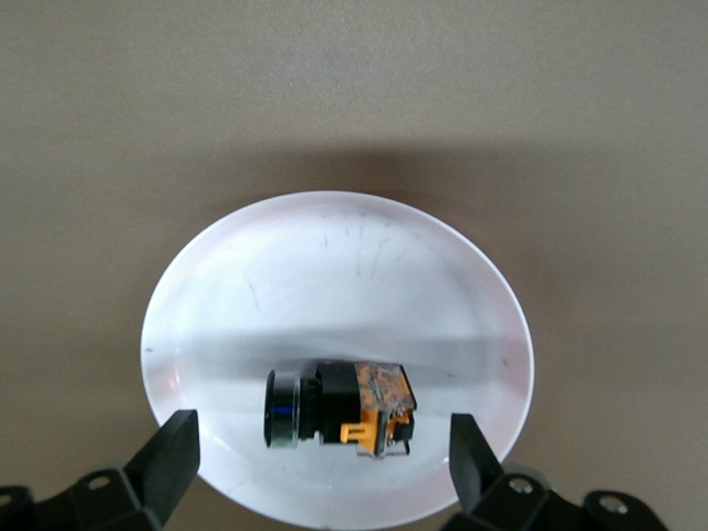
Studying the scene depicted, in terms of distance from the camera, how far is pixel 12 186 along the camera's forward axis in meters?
0.20

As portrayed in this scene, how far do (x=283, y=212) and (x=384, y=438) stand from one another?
0.358 feet

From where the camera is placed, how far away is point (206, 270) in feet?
0.66

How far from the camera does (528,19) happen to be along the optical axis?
0.17 meters

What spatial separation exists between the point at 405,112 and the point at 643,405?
191 mm

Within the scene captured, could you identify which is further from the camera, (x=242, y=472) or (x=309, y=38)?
(x=242, y=472)

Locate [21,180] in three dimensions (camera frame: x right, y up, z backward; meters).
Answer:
(-0.156, 0.040, -0.197)

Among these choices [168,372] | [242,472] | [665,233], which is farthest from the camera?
[242,472]

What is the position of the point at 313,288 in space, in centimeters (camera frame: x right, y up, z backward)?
(-2.1, -1.0, -20.6)

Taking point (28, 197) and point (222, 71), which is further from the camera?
point (28, 197)

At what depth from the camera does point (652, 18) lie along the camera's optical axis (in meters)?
0.16

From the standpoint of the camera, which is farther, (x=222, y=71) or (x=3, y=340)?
(x=3, y=340)

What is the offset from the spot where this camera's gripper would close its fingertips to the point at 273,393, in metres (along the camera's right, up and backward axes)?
(-0.026, 0.004, -0.025)

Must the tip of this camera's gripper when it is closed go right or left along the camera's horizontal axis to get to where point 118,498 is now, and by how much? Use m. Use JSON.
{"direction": "left", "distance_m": 0.046}

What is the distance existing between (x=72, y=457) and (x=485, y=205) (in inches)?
10.73

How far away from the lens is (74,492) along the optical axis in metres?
0.10

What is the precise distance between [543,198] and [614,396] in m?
0.11

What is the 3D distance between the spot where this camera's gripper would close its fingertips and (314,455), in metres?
0.09

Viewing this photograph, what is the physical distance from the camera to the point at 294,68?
0.576 feet

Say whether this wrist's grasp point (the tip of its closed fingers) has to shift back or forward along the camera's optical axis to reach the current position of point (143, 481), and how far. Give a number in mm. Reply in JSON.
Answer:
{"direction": "back", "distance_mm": 51}

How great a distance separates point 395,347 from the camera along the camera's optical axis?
0.21 metres

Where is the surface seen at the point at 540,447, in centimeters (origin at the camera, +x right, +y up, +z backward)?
(10.0, -9.8, -23.1)

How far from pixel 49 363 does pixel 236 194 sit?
14.6cm

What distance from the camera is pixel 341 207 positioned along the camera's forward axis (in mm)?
187

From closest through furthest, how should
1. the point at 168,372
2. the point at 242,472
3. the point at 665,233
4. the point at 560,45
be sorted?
1. the point at 560,45
2. the point at 665,233
3. the point at 168,372
4. the point at 242,472

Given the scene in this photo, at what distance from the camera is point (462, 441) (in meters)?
0.13

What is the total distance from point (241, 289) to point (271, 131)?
76 millimetres
